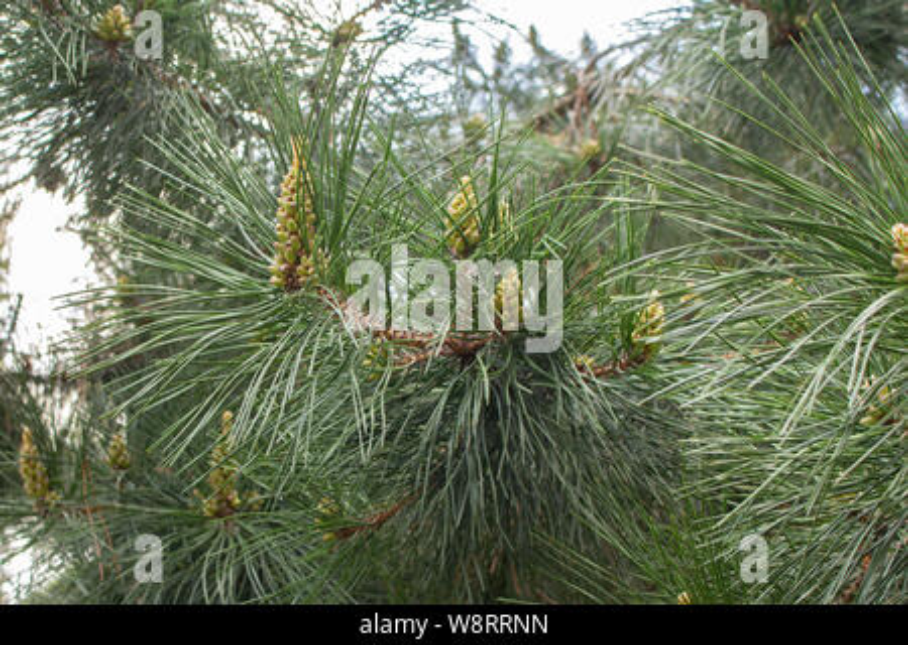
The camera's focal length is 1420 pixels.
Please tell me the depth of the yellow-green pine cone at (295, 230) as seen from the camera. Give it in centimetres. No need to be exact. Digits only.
62
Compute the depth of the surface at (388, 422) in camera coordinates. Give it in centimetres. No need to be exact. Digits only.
68
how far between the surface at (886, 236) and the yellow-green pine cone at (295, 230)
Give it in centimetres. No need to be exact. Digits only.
25
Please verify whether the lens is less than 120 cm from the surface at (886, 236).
yes
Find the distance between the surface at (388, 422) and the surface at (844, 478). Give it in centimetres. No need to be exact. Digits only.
21
